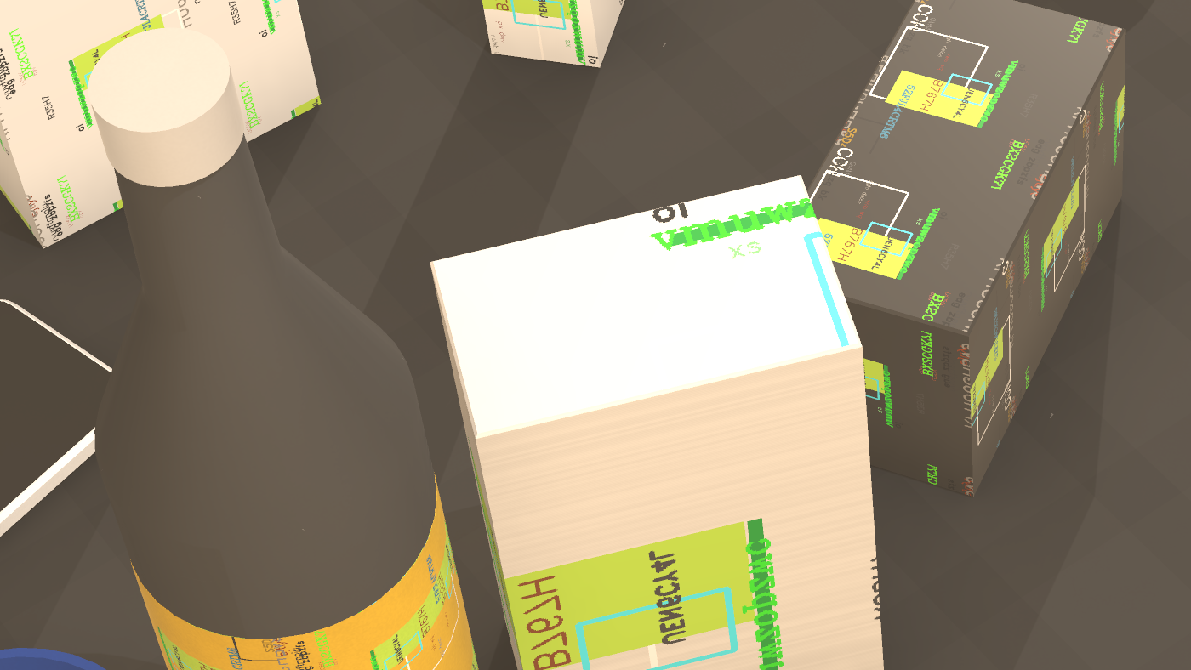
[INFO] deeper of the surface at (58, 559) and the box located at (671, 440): surface at (58, 559)
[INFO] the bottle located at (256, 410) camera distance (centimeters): 78.6
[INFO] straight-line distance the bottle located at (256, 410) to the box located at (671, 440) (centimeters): 12.5
